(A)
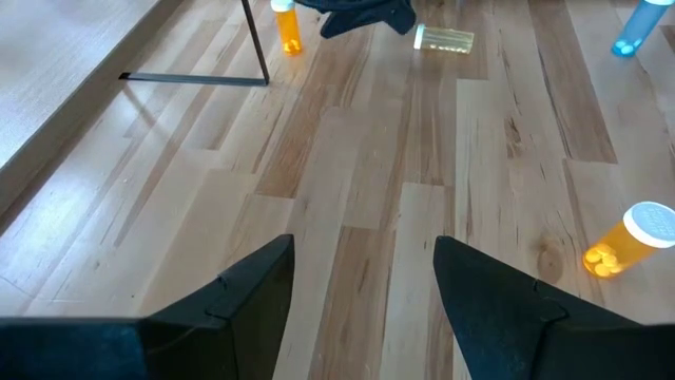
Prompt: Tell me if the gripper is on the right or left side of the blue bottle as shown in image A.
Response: left

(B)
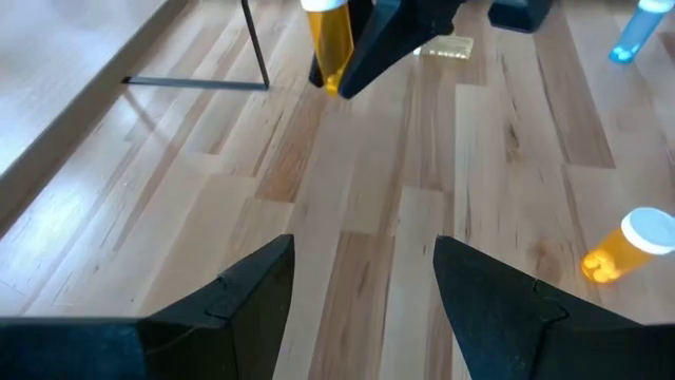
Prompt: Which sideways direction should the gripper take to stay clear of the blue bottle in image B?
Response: left

